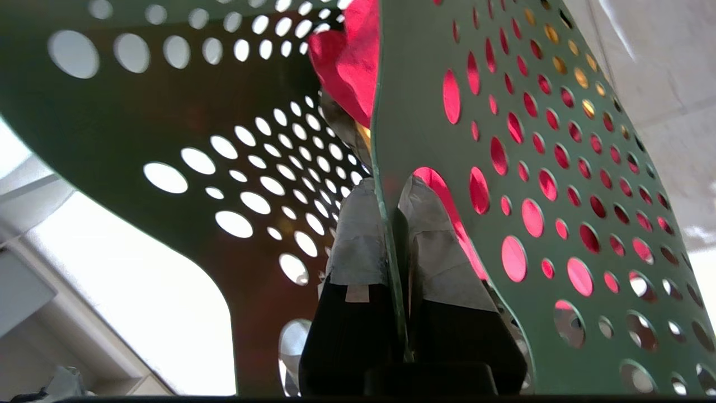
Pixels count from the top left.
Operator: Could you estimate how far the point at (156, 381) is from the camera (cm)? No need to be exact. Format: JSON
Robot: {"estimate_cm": 179}
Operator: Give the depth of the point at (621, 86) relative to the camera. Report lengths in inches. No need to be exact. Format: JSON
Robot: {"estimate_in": 19}
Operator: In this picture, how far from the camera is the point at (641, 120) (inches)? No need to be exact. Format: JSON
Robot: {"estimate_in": 19}
